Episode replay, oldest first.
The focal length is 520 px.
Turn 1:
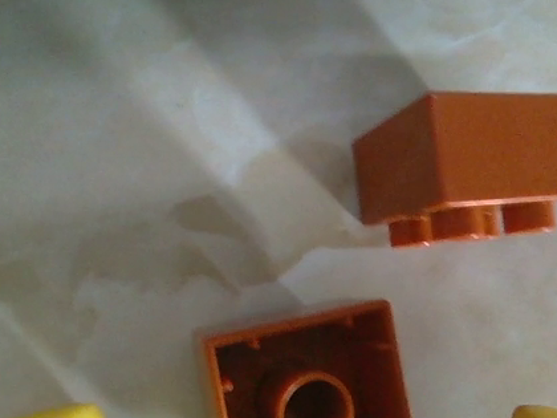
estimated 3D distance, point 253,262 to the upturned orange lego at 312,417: 0.033 meters
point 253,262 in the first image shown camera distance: 0.106 meters
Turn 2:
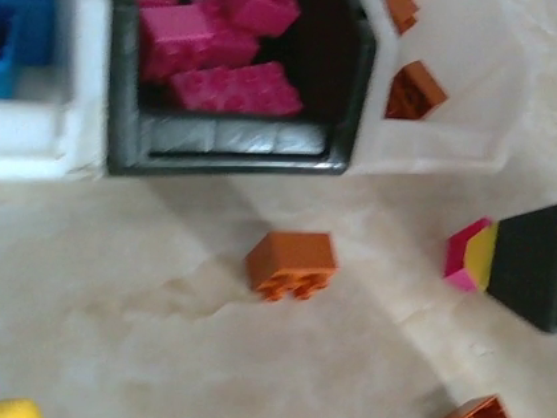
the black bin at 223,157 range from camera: 0.237 meters
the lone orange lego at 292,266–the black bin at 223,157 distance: 0.058 meters
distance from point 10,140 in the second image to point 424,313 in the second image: 0.217 meters
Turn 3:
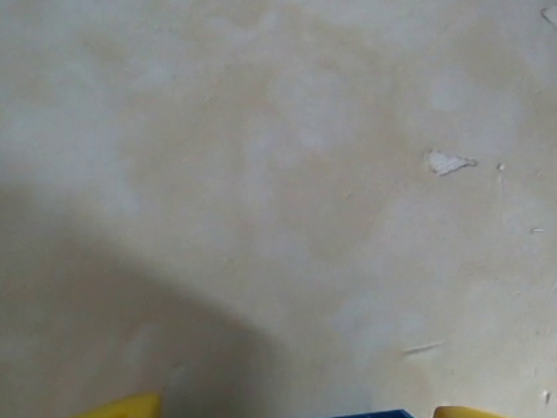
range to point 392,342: 0.110 meters
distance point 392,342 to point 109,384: 0.058 meters
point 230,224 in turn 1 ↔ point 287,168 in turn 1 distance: 0.017 meters
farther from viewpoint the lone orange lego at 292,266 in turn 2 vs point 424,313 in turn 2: point 424,313 in turn 2
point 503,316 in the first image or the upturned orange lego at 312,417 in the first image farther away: point 503,316 in the first image
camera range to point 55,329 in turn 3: 0.095 meters
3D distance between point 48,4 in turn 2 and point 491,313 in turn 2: 0.282 meters
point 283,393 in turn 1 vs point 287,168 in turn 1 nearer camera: point 283,393 in turn 1
